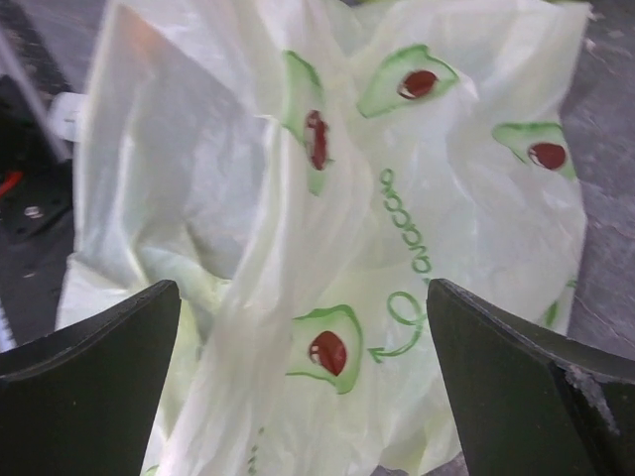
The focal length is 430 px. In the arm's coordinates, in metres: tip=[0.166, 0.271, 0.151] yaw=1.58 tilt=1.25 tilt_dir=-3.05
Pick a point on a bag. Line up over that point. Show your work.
Bag: pixel (324, 159)
Going straight down, the gripper lands at: (303, 288)
Error right in the picture ≈ 0.008 m
Error up in the picture ≈ 0.056 m
Picture right, in the arm's axes = (cos(yaw), sin(yaw)) = (cos(1.58), sin(1.58)) = (-0.009, 1.000)
Picture up, in the arm's axes = (-sin(yaw), cos(yaw)) = (-1.000, -0.009)
Move = error right × picture right + error up × picture up = 0.008 × (-0.009, 1.000) + 0.056 × (-1.000, -0.009) = (-0.056, 0.007) m
Target = tip + move = (0.166, 0.271) + (-0.056, 0.007) = (0.110, 0.278) m
Distance to move = √((-0.056)² + 0.007²) = 0.056 m
Lined up already (within 0.02 m)? 0.056 ≥ 0.02, so no
